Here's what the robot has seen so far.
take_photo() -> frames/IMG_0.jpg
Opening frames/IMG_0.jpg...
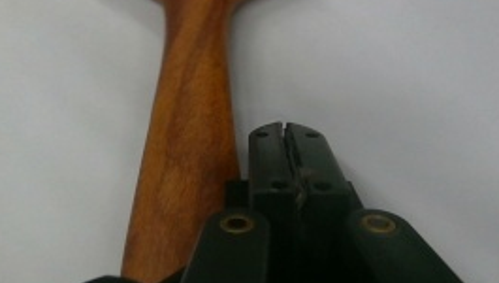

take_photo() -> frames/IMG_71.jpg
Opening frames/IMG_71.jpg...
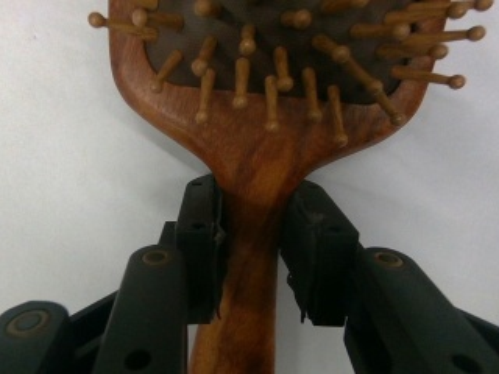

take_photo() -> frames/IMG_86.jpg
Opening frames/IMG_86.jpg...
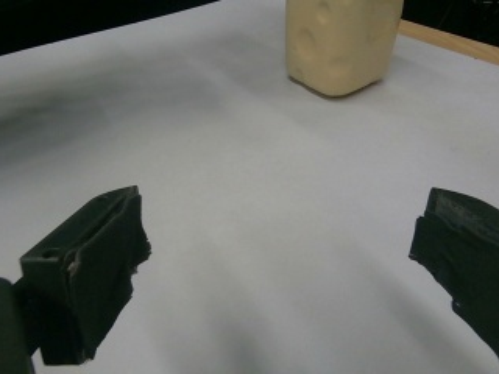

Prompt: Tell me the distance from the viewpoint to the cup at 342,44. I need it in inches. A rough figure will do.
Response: Close to 11 in.

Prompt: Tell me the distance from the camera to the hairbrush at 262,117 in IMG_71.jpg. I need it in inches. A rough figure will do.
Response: Looks like 3 in.

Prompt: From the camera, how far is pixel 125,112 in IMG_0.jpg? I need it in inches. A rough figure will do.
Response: Maybe 5 in.

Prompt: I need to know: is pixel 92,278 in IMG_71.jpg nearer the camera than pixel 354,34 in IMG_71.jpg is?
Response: no

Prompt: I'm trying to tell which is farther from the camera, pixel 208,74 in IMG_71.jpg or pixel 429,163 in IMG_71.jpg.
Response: Pixel 429,163 in IMG_71.jpg is more distant.

